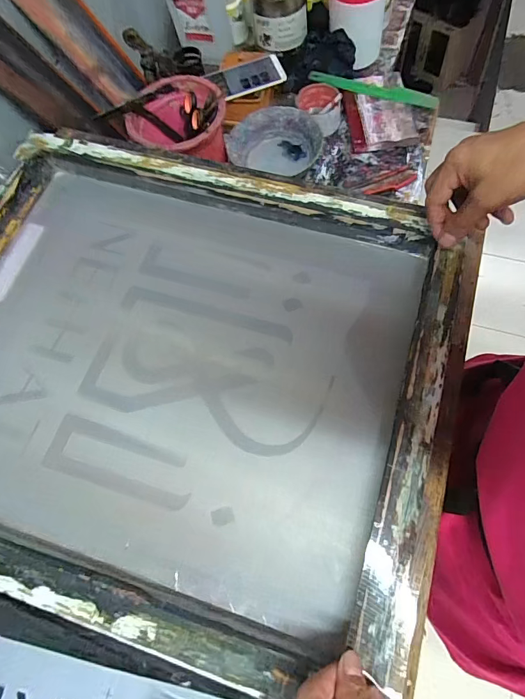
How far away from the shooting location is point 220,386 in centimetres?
41.9

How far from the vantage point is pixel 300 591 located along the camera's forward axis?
355 mm

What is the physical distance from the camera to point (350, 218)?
1.394 ft

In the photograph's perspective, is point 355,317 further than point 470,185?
Yes

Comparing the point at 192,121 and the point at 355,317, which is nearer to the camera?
the point at 355,317

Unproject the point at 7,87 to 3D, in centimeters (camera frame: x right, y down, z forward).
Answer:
(-35.4, -37.0, 56.0)

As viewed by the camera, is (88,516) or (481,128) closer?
(88,516)

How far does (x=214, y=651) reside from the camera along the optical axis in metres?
0.312

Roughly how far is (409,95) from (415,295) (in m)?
0.490

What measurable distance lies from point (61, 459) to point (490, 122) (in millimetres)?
2055

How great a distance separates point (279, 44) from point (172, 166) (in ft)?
1.563

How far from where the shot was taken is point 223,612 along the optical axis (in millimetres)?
356

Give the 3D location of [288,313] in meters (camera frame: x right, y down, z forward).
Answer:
(0.031, -0.042, 0.438)

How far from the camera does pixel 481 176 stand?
316 mm

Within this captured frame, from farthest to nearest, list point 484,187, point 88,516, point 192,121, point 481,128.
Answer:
point 481,128, point 192,121, point 88,516, point 484,187

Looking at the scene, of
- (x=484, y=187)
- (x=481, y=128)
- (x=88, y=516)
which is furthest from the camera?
(x=481, y=128)

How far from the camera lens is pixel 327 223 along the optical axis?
442mm

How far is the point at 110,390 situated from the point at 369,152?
0.582m

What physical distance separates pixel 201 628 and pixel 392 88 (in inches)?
33.06

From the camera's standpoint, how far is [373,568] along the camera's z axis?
1.049 feet

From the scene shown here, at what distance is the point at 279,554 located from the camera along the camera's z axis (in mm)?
367

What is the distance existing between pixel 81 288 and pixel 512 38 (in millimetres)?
2246

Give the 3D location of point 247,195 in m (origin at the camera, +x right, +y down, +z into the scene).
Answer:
(-0.016, -0.181, 0.450)
